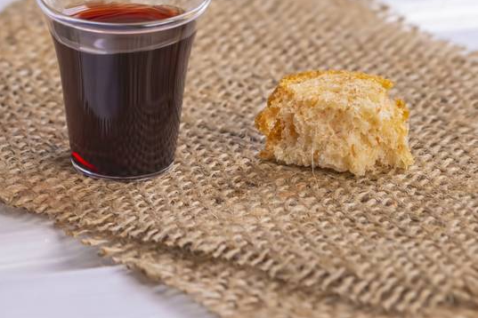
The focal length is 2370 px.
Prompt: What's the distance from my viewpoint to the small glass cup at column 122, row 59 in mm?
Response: 480 millimeters.

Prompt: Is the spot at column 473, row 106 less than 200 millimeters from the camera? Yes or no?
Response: No.

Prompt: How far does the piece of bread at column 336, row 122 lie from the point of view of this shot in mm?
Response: 478 millimeters.

